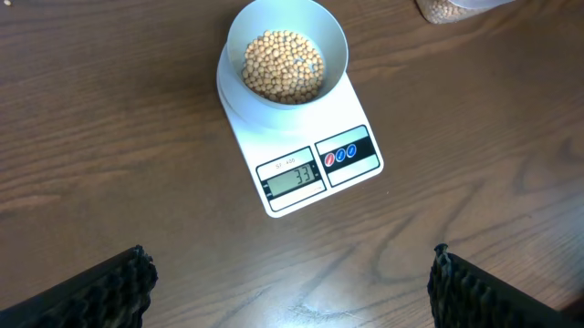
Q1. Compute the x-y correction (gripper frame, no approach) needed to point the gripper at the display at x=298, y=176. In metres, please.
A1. right: 0.005 m, then down: 0.089 m

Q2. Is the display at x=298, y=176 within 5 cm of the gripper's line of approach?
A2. nope

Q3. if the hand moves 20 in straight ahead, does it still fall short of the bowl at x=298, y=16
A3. nope

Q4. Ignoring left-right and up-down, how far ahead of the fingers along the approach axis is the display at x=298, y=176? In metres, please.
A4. 0.227 m

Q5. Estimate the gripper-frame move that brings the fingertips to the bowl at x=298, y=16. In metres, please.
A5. right: 0.004 m, then up: 0.075 m, then forward: 0.284 m

